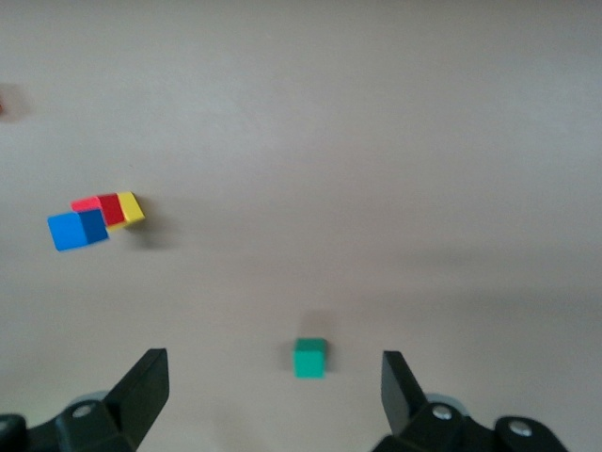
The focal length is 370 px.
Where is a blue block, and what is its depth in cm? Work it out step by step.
Location: (73, 230)
Edges: (73, 211), (82, 246)
Size in the image = sqrt((82 - 73)^2 + (246 - 211)^2) = 36 px
Actual size ≈ 4.9 cm
Depth = focal length * actual size / size in the image = 370 * 4.9 / 36 = 50.4 cm
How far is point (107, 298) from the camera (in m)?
0.67
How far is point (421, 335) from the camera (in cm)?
62.6
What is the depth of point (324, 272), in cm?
62.2
